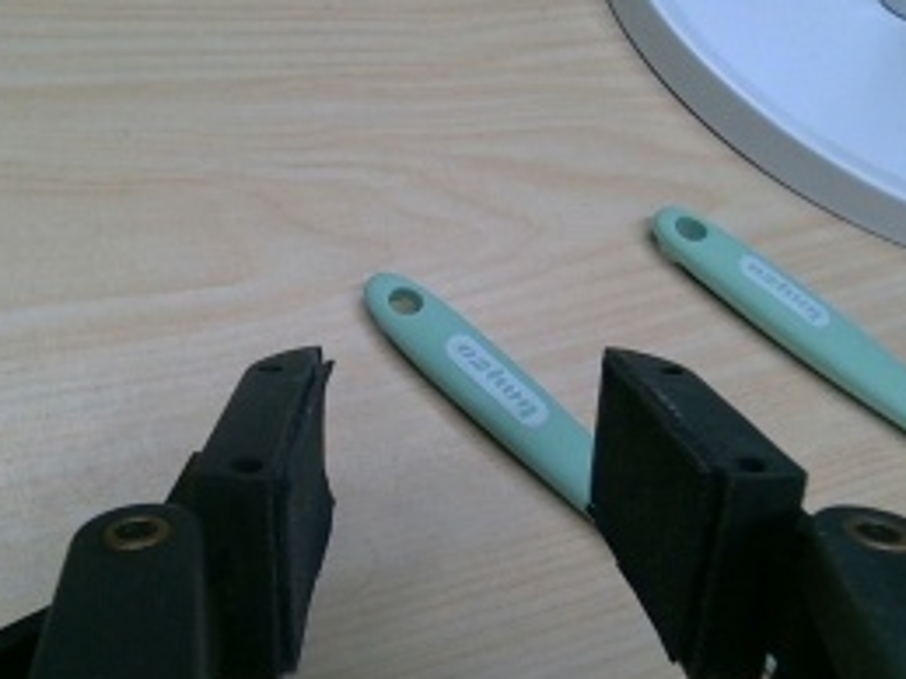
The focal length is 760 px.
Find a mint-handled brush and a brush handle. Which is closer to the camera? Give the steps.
Mint-handled brush: pixel (795, 316), depth ~ 17.6 cm
Brush handle: pixel (470, 369), depth ~ 15.0 cm
Compare the depths: 15.0 < 17.6
Closer: brush handle
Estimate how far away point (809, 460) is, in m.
0.17
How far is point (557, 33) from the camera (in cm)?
22.1
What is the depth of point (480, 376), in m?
0.15
